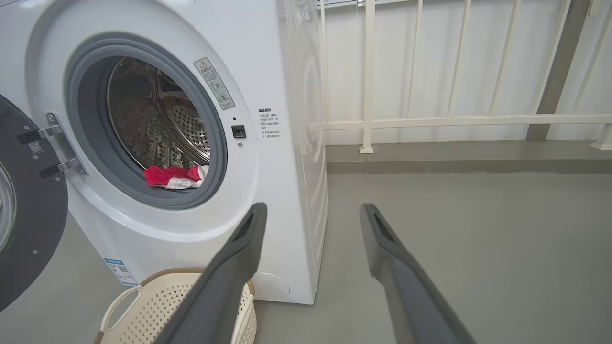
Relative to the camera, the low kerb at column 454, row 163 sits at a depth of 114 cm.
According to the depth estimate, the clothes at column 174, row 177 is 58 cm from the camera.
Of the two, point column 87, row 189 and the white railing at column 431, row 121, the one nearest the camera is point column 87, row 189.
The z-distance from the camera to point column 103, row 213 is 55 cm.
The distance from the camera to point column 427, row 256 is 73 cm.
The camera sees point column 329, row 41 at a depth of 120 cm.
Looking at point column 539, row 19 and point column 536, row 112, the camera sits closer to point column 539, row 19.
